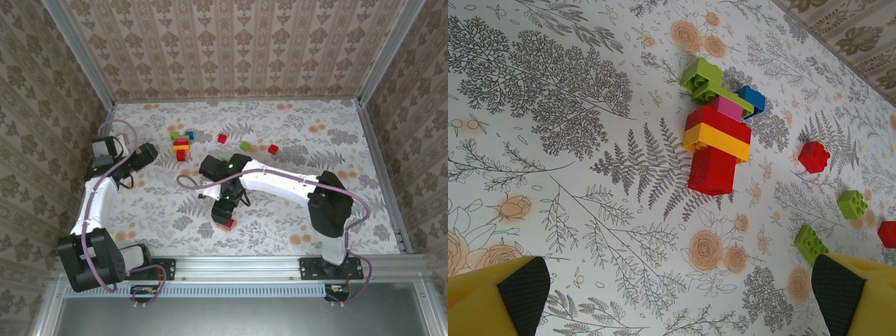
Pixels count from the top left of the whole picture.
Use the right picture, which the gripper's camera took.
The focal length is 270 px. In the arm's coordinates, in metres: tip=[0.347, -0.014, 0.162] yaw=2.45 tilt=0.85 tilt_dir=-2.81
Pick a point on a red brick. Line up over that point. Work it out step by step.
Red brick: at (713, 170)
Going straight down, the gripper lands at: (585, 250)
Gap right in the image: about 0.108 m
Gap up in the image: about 0.071 m
Image right, in the arm's axes = (cos(yaw), sin(yaw)) = (cos(2.45), sin(2.45)) = (-0.770, 0.638)
Image up, in the arm's axes = (-sin(yaw), cos(yaw)) = (-0.638, -0.770)
Move = gap right * image right + gap up * image up = 0.108 * (-0.770, 0.638) + 0.071 * (-0.638, -0.770) = (-0.128, 0.014) m
New position = tip + move = (0.347, -0.014) + (-0.128, 0.014) = (0.219, 0.000) m
Length of the move = sqrt((-0.128)^2 + 0.014^2) = 0.129 m
Lined up before moving (within 0.02 m)? 0.129 >= 0.02, so no
